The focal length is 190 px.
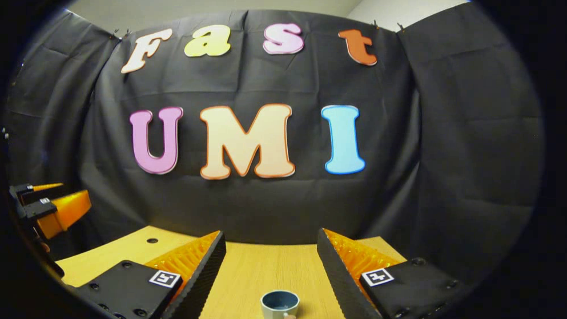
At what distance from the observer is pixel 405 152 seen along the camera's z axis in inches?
28.00

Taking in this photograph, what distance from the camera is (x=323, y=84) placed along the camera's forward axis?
2.343ft

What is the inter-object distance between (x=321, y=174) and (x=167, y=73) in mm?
836

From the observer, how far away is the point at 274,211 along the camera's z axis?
2.303ft

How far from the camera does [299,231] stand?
2.334 ft

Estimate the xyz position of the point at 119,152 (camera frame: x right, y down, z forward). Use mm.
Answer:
(-704, -24, 545)

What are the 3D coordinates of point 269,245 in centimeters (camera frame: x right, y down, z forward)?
(-5.4, 41.0, 68.6)

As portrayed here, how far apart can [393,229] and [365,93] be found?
73.8 cm

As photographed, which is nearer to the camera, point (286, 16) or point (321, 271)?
point (321, 271)

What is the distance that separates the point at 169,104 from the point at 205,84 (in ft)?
0.60

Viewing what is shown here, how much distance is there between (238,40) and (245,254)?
106.4 cm

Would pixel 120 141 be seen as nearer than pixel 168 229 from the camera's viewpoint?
Yes

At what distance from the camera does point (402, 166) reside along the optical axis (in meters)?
0.71

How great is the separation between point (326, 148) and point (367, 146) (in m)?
0.18

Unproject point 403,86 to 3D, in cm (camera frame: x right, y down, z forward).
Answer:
(62.9, -41.6, 72.1)

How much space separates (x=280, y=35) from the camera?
0.72 meters

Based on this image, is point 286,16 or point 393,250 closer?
point 393,250

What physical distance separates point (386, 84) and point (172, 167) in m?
1.08

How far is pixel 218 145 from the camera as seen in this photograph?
67.0 centimetres

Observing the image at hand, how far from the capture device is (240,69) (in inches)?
27.31

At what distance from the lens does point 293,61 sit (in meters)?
0.71
